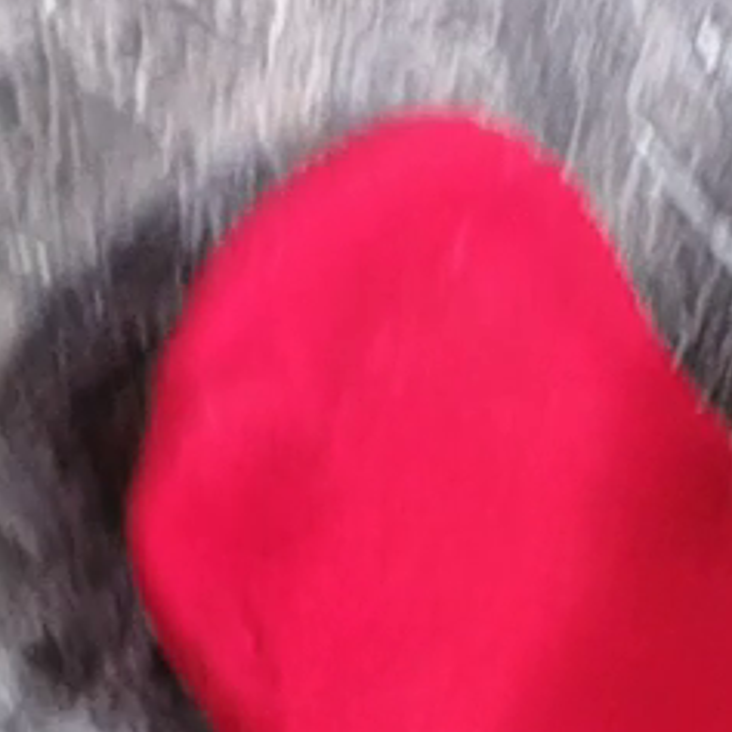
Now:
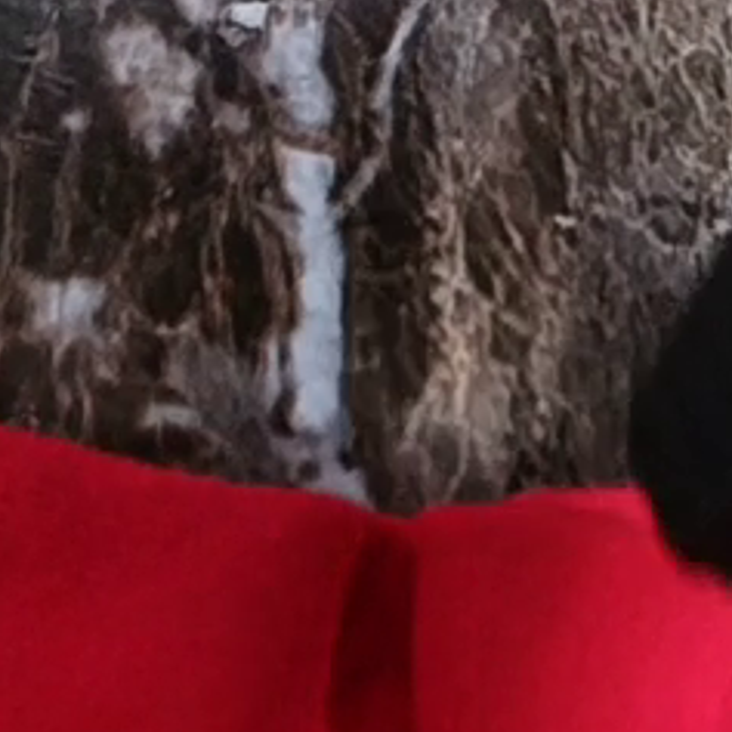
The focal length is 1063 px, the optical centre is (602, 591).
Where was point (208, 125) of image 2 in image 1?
out of view
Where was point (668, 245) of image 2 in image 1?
out of view
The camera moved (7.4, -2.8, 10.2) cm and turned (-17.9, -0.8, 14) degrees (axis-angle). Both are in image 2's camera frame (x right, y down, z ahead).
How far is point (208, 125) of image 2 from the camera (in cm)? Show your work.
Same point in image 1: out of view, so can't triangulate
Depth by eye ≈ 7.4 cm
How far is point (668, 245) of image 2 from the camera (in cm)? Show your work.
Same point in image 1: out of view, so can't triangulate
Depth by eye ≈ 11.5 cm
